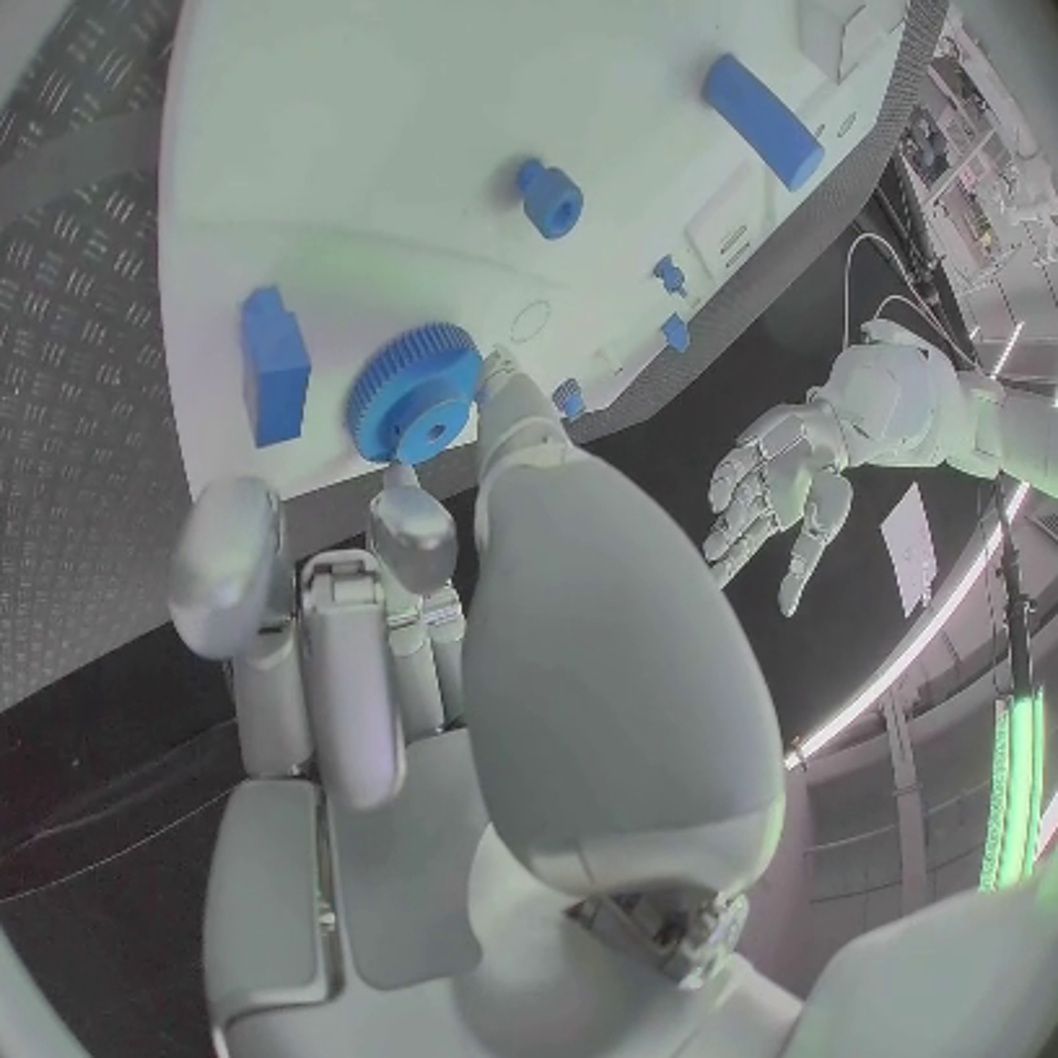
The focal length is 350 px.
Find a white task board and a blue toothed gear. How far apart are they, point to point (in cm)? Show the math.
White task board: at (304, 175), depth ~ 4.9 cm
Blue toothed gear: at (413, 395), depth ~ 12.5 cm
Gap in the image plane ~ 1.7 cm
Depth gap = 12.5 - 4.9 = 7.6 cm
Straight-line distance = sqrt(gap in the image plane**2 + depth gap**2) = sqrt(1.7**2 + 7.6**2) = 7.8 cm
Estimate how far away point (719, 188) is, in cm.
14.0
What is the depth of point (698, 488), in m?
0.948
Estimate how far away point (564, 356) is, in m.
0.219
